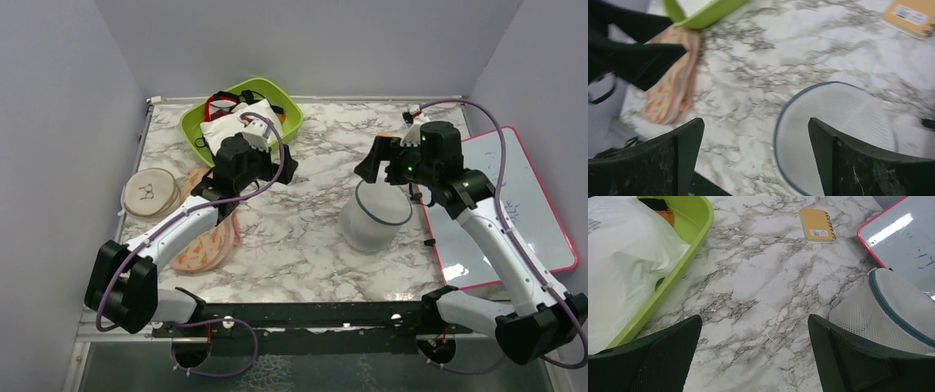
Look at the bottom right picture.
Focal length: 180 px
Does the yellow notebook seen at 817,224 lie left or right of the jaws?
Right
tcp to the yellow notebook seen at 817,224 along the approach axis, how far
Approximately 368 millimeters
